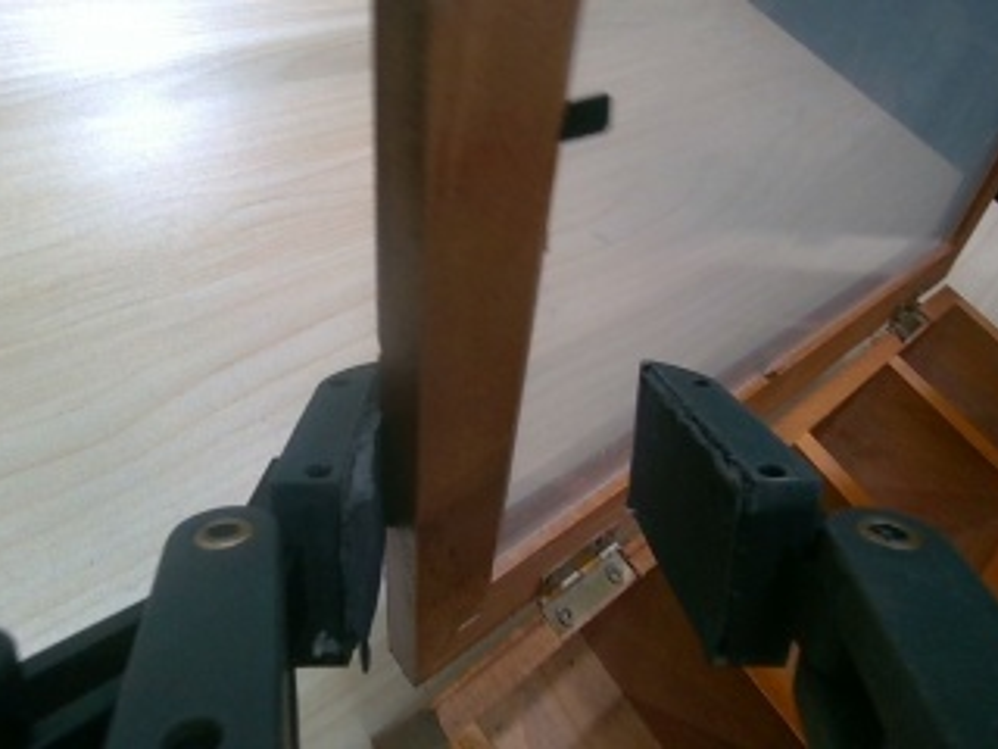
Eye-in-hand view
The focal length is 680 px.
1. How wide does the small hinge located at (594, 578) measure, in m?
Just about 0.01 meters.
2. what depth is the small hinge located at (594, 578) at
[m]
Roughly 0.14 meters from the viewpoint.
